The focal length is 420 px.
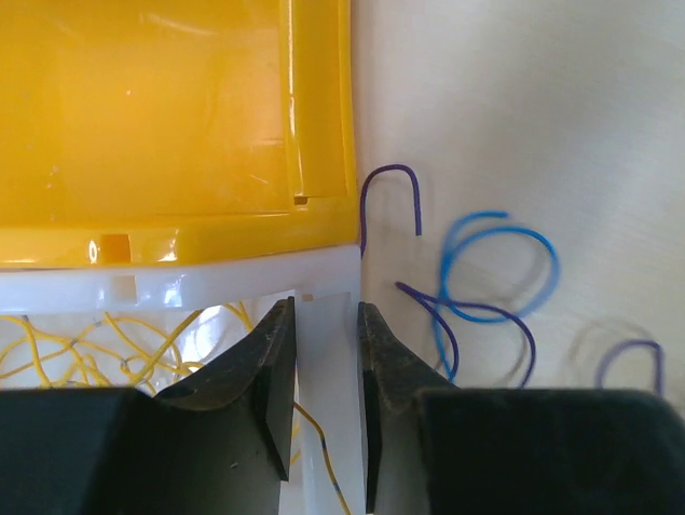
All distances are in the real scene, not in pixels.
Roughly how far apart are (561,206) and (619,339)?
54 mm

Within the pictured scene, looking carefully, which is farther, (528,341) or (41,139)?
(41,139)

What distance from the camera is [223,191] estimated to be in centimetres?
17.6

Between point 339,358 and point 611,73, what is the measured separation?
0.443ft

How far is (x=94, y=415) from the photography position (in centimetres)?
3.5

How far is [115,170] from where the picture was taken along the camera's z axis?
0.182 m

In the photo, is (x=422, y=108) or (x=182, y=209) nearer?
(x=422, y=108)

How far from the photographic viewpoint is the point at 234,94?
0.171m

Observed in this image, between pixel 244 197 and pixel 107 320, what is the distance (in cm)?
8.5

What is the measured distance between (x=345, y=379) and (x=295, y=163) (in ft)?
0.236

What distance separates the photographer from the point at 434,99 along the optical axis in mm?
157

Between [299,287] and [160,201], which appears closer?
[299,287]

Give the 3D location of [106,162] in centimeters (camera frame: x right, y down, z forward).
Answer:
(-10.3, -4.1, 18.3)

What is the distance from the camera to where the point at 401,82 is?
6.25 inches

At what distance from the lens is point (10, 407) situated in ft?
0.106

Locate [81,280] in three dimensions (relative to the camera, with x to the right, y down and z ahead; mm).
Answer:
(-68, 6, 109)

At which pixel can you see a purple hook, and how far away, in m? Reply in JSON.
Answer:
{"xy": [393, 166], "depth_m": 0.163}

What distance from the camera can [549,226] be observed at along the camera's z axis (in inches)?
6.08

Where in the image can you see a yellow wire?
(325,452)
